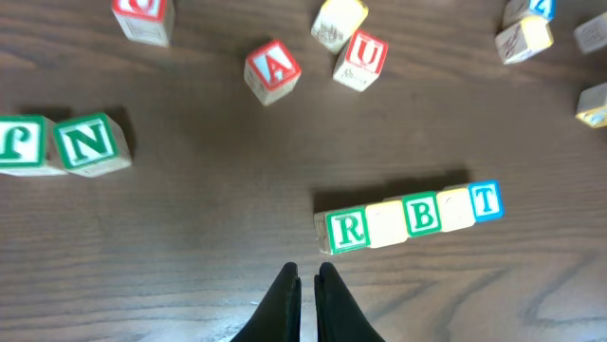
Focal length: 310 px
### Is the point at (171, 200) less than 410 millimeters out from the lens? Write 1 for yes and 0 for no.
1

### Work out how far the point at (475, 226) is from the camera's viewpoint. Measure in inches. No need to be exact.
It's roughly 11 inches from the lens.

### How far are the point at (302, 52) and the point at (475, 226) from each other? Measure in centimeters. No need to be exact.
That's roughly 21 centimeters.

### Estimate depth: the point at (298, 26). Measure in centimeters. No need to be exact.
Maybe 26 centimeters.

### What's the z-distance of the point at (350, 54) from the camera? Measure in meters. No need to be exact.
About 0.23 meters.

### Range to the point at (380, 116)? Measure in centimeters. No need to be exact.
It's 26 centimeters away.

